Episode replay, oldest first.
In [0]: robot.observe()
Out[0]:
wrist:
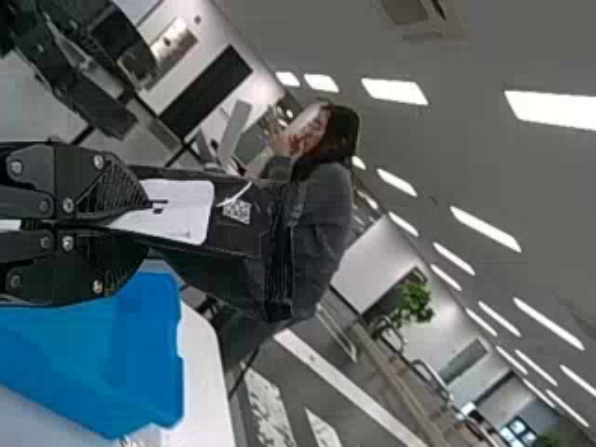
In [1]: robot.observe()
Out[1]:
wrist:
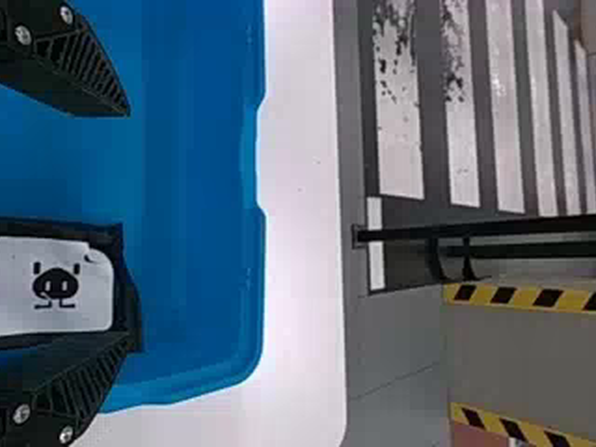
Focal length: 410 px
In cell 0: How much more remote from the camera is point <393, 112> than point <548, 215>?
0.8 m
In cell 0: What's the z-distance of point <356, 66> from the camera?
4.5 m
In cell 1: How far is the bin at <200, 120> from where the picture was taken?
0.3 m
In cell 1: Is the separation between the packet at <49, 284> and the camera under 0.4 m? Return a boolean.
true
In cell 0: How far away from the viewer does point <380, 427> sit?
4.6 m
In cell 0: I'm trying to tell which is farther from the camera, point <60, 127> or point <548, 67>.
point <60, 127>
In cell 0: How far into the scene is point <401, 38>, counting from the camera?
3.4 m
